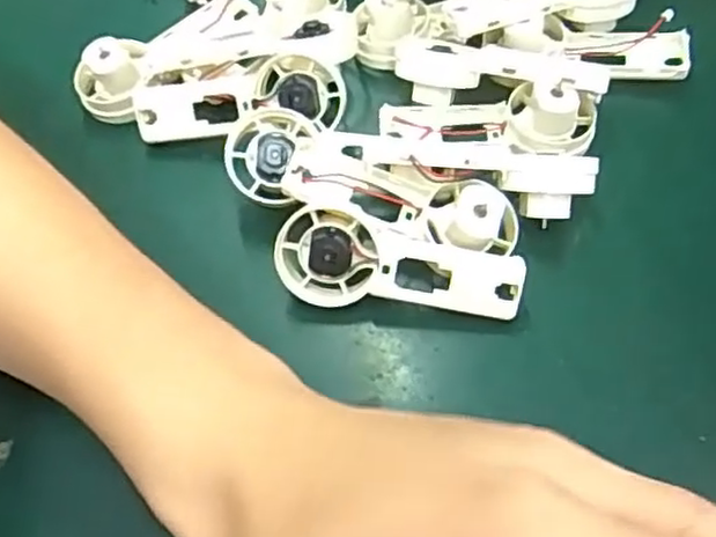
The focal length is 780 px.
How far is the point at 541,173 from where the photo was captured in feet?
0.976

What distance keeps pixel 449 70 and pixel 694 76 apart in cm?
11.8

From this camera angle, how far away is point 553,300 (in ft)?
1.006

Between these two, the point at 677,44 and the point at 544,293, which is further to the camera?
the point at 677,44

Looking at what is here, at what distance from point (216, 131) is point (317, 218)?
8.1cm

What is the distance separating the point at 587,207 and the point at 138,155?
0.667 feet

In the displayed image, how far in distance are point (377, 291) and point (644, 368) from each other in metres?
0.108

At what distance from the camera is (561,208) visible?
304 mm

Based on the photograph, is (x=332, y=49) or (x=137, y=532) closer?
(x=137, y=532)

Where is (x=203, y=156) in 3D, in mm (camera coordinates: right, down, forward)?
(-70, -51, 358)

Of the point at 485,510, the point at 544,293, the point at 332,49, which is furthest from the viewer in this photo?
the point at 332,49

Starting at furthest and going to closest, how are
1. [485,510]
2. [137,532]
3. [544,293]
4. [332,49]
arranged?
[332,49]
[544,293]
[137,532]
[485,510]

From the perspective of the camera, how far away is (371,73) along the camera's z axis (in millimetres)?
377

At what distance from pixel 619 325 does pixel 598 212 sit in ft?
0.161

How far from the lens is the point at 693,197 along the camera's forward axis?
0.328m

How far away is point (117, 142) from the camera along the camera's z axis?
370 mm

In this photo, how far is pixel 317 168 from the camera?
31.2 cm

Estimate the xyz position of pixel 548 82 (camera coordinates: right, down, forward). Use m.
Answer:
(0.080, -0.078, 0.326)

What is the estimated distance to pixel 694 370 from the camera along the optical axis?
29.6 cm

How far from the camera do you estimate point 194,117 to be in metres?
0.348

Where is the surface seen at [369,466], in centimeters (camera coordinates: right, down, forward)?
(0.3, 4.3, 16.9)

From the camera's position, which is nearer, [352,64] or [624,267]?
[624,267]

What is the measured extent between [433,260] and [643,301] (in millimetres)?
91
